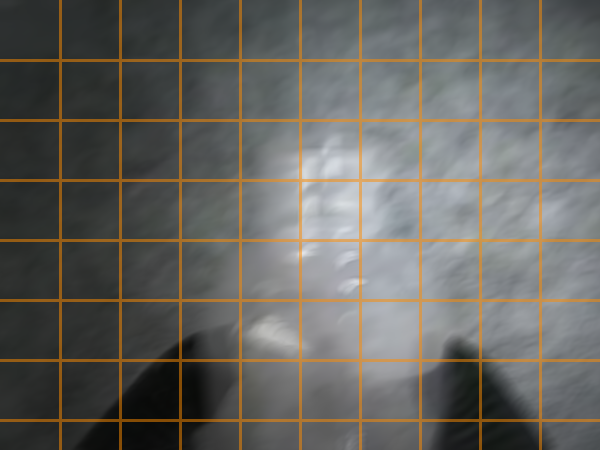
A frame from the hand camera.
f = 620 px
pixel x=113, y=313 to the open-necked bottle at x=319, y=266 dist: 4.8 centimetres
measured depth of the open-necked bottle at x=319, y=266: 11.7 centimetres
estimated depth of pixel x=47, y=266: 13.2 centimetres
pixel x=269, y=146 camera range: 12.6 centimetres
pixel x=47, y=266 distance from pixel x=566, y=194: 11.0 centimetres
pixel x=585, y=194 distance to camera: 13.0 centimetres
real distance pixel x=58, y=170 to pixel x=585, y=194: 10.9 centimetres
